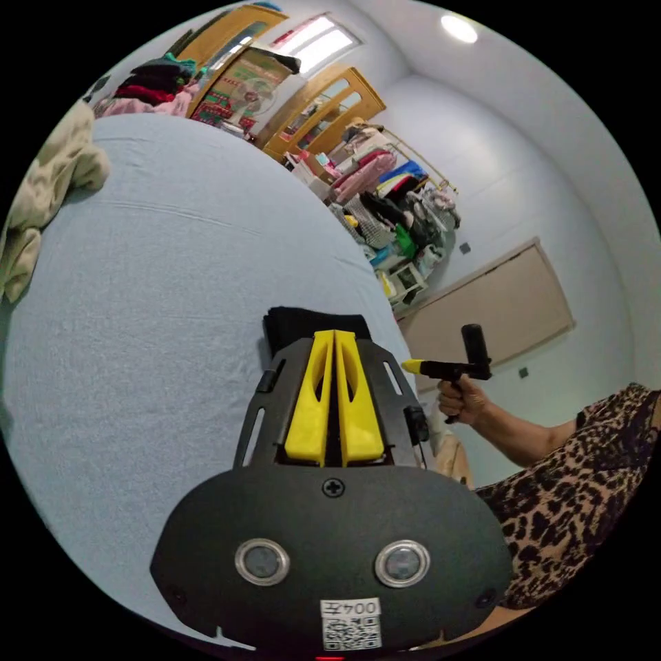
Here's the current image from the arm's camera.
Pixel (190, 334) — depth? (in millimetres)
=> 181 millimetres
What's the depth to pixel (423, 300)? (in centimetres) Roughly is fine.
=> 207 centimetres
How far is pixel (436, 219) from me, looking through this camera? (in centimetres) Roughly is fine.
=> 144 centimetres
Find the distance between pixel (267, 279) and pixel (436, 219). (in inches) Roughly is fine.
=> 72 inches
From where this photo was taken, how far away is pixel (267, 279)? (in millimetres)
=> 299 millimetres
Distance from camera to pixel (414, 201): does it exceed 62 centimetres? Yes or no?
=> yes
